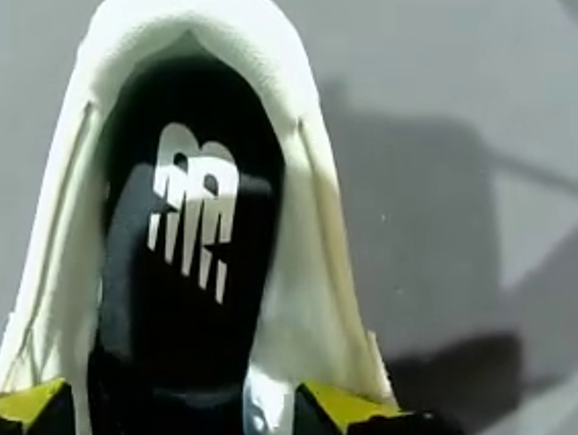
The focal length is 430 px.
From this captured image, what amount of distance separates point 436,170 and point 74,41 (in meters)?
0.19

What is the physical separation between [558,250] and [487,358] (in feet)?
0.27

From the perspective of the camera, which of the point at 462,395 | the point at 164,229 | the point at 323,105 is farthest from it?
the point at 462,395

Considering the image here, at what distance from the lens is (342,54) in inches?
7.95

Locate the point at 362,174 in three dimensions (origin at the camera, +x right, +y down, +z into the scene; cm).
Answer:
(3.5, -2.0, 20.5)

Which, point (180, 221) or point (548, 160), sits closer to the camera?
point (180, 221)

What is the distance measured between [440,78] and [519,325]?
0.15 m

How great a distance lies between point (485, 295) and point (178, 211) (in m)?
0.17

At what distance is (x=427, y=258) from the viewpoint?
21.3 cm

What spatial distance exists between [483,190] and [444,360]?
0.304 ft

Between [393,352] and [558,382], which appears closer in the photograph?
[393,352]

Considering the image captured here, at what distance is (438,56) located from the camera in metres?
0.21

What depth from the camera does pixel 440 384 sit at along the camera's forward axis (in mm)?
217

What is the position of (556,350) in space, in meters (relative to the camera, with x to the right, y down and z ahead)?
(0.183, 0.083, 0.238)

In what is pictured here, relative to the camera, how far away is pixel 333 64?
0.20m

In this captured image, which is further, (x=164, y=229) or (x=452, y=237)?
(x=452, y=237)

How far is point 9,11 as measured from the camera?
165 millimetres

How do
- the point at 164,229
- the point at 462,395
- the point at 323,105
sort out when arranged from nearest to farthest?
1. the point at 164,229
2. the point at 323,105
3. the point at 462,395

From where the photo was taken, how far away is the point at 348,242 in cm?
20.4

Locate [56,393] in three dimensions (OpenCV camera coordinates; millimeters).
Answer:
(-50, 39, 80)

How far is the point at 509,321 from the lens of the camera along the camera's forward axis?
227mm

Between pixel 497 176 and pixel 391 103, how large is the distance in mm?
75

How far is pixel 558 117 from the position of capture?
235 millimetres
